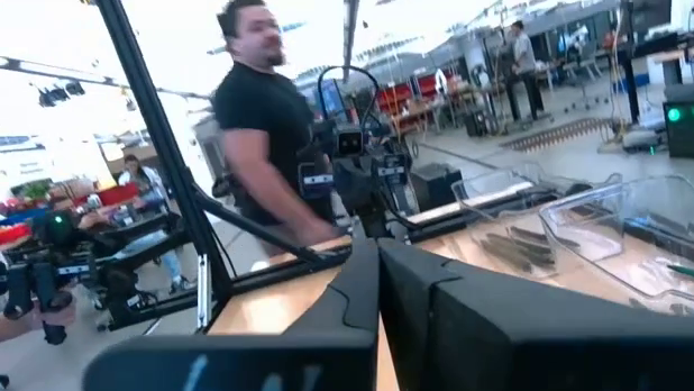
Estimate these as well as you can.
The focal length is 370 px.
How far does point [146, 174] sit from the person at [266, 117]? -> ~2.82 metres
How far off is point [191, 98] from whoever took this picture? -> ~3.69 metres
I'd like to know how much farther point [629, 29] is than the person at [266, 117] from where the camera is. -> ~1.19 metres
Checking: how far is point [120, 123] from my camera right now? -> ~3.95 metres
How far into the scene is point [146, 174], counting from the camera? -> ~3.30 metres
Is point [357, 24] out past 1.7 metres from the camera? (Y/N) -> Y
